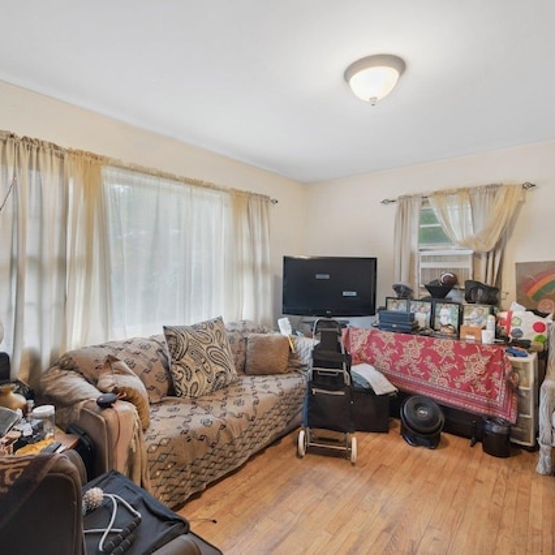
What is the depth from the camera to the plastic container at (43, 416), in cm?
154.9
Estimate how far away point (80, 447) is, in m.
1.613
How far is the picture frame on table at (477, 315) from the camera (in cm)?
289.3
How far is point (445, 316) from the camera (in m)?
3.039
